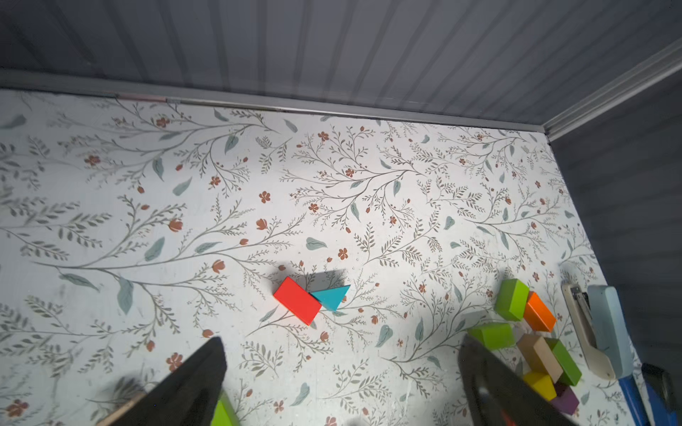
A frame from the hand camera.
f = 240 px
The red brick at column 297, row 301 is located twenty-two centimetres from the end effector's fingertips.
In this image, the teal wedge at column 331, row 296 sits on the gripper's left.
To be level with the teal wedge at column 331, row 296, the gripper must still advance seventeen centimetres.
